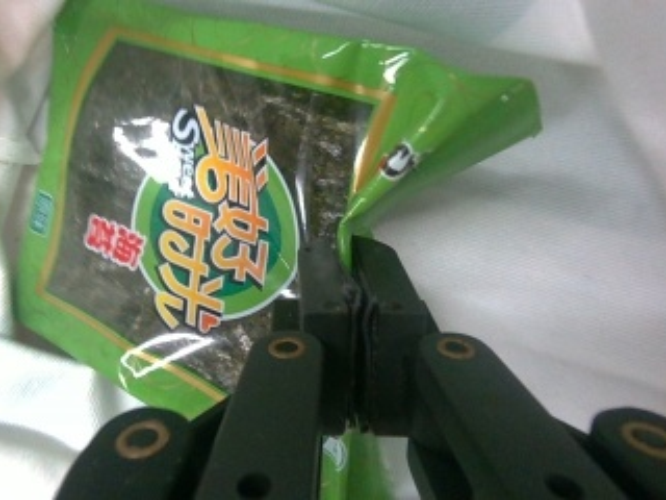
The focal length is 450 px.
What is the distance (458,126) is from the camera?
0.080 meters

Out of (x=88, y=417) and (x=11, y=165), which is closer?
(x=88, y=417)

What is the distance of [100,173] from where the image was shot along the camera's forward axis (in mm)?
109

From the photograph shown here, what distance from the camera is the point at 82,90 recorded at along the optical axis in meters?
0.114

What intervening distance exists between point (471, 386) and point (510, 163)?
7.5 centimetres

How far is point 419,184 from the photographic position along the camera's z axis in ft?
0.288

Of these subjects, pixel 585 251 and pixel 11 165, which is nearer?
pixel 585 251

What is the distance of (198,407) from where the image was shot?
0.097 metres

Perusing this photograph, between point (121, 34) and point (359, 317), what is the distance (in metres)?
0.090

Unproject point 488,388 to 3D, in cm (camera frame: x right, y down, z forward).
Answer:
(2.1, 1.9, 6.3)

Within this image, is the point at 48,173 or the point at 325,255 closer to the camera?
the point at 325,255

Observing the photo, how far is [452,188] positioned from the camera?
0.123 m

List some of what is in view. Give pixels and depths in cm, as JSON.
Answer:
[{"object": "green seaweed packet", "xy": [180, 219], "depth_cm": 10.0}]

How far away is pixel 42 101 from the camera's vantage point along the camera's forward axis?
0.510ft

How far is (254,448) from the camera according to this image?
0.168 ft

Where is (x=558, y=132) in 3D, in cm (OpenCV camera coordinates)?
(5.6, -2.9, 11.5)

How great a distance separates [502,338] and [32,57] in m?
0.166
